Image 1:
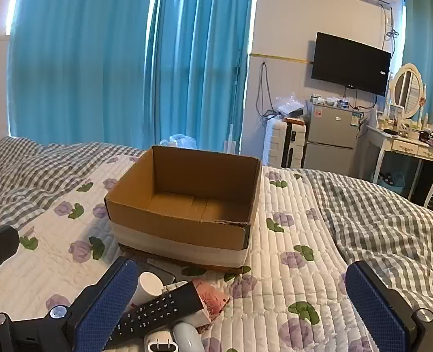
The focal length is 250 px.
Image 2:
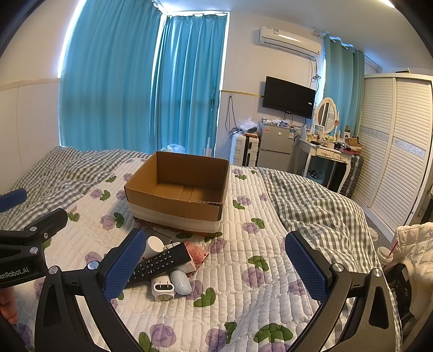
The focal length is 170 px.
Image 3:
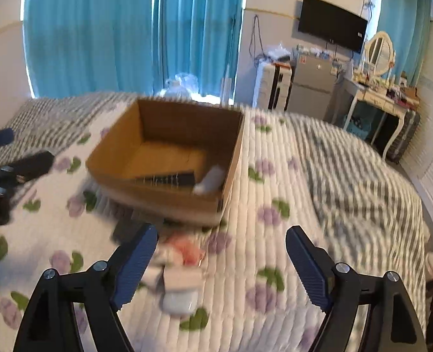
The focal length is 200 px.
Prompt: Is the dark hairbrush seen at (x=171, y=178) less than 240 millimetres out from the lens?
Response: nope

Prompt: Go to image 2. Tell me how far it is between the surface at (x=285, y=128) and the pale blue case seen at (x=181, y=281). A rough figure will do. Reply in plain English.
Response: The surface at (x=285, y=128) and the pale blue case seen at (x=181, y=281) are 1861 millimetres apart.

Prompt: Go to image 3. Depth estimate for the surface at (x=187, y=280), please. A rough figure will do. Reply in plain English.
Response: Looking through the camera, the surface at (x=187, y=280) is about 253 millimetres away.

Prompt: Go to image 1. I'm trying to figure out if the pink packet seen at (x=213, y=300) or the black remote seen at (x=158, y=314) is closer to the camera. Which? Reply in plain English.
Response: Looking at the pink packet seen at (x=213, y=300) and the black remote seen at (x=158, y=314), the camera sits closer to the black remote.

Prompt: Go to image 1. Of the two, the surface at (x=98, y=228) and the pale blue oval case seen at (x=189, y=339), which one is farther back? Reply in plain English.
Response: As for the surface at (x=98, y=228) and the pale blue oval case seen at (x=189, y=339), the farther away is the surface at (x=98, y=228).

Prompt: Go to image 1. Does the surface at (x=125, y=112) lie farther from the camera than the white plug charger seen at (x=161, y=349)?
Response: yep

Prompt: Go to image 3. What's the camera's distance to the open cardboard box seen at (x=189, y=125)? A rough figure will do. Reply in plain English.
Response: Relative to the camera, the open cardboard box seen at (x=189, y=125) sits at a depth of 382 millimetres.

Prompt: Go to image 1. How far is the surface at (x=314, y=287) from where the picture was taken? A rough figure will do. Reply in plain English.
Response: The surface at (x=314, y=287) has a depth from the camera of 300 millimetres.

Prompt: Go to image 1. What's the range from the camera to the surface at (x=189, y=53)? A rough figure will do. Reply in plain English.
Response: Looking through the camera, the surface at (x=189, y=53) is about 2119 millimetres away.

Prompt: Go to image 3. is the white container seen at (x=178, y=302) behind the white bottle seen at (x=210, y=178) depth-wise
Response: nope

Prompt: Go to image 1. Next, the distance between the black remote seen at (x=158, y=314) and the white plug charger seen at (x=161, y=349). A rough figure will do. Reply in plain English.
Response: The vector from the black remote seen at (x=158, y=314) to the white plug charger seen at (x=161, y=349) has a length of 42 millimetres.

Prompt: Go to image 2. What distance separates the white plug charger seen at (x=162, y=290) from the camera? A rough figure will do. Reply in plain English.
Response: From the look of it, the white plug charger seen at (x=162, y=290) is 220 millimetres from the camera.

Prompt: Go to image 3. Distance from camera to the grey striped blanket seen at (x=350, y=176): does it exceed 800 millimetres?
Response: nope

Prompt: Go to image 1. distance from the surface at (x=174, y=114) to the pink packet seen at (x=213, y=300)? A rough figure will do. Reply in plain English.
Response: The surface at (x=174, y=114) and the pink packet seen at (x=213, y=300) are 2188 millimetres apart.

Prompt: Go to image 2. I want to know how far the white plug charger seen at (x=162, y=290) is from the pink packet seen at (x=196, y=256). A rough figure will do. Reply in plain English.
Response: The white plug charger seen at (x=162, y=290) and the pink packet seen at (x=196, y=256) are 116 millimetres apart.

